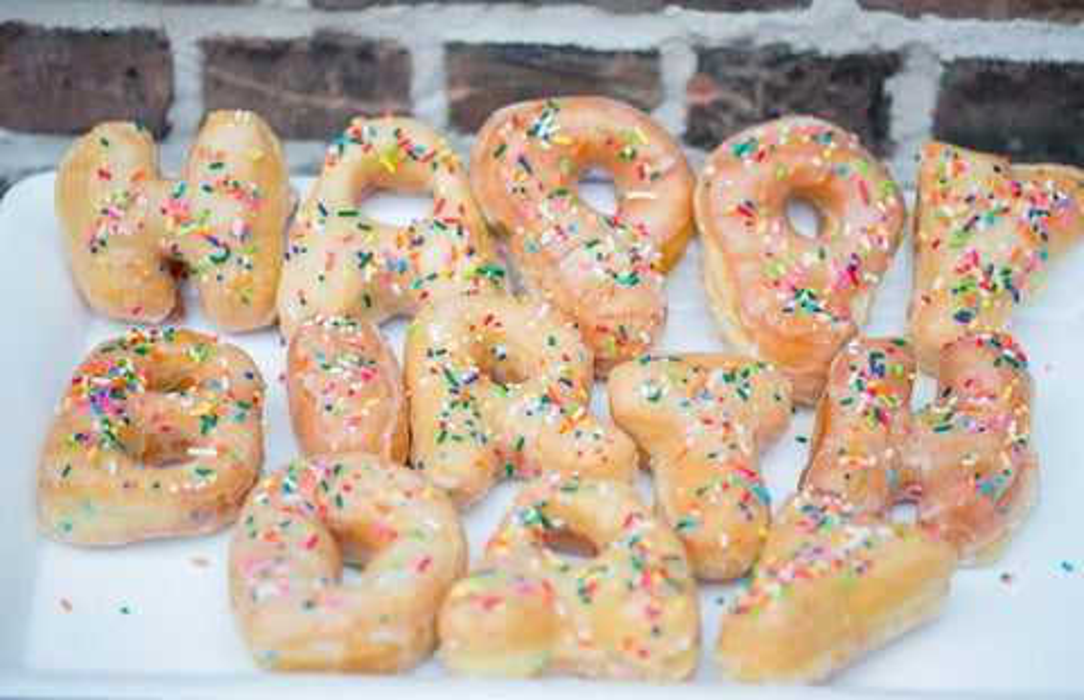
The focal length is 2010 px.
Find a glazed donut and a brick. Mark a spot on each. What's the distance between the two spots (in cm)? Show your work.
Glazed donut: pixel (784, 263), depth ≈ 86.7 cm
Brick: pixel (543, 77), depth ≈ 97.9 cm
Difference across the image ≈ 14.1 cm
Depth difference = 97.9 − 86.7 = 11.2 cm
Total distance = √(difference across the image² + depth difference²) = √(14.1² + 11.2²) = 18.0 cm
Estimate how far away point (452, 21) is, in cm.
96.3
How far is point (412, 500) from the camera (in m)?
0.779
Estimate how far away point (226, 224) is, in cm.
86.9
